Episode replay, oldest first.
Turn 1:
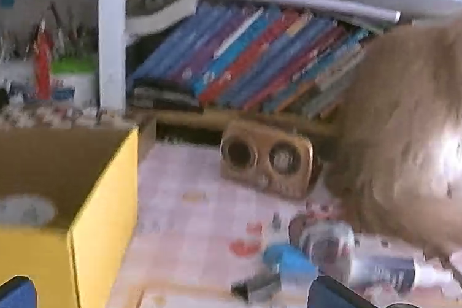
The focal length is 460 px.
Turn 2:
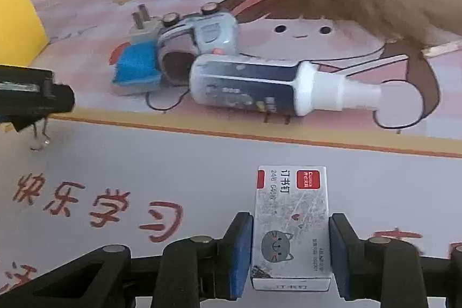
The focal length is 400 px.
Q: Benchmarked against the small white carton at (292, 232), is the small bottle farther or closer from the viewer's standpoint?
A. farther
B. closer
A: A. farther
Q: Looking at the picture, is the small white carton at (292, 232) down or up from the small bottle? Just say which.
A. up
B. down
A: B. down
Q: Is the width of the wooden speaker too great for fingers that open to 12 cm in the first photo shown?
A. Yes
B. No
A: B. No
